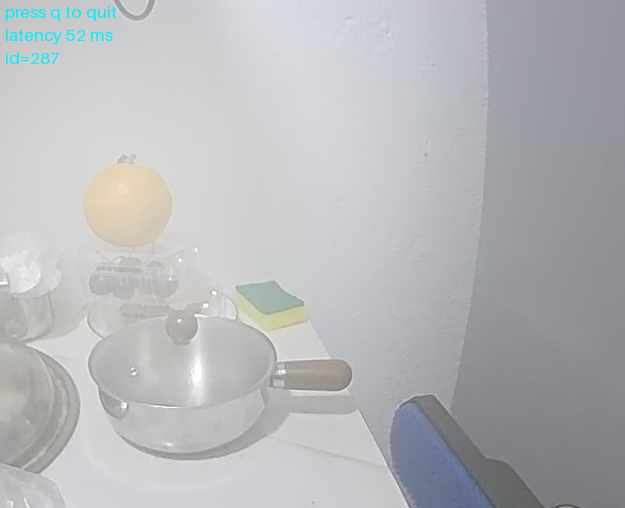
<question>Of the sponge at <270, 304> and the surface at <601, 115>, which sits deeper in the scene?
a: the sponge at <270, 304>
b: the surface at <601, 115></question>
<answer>a</answer>
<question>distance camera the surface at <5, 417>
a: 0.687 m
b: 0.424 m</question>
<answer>b</answer>
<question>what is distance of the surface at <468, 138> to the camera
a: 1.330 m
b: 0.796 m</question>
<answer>b</answer>
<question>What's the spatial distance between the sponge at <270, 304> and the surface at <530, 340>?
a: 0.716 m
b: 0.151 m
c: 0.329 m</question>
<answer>c</answer>
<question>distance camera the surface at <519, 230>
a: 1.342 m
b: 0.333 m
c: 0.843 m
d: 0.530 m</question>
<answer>d</answer>
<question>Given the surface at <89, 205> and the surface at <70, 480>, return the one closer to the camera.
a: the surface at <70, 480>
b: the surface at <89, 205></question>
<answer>a</answer>
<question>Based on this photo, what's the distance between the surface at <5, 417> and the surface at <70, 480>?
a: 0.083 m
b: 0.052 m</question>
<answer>a</answer>
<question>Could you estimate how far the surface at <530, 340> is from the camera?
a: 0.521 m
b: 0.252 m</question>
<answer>a</answer>
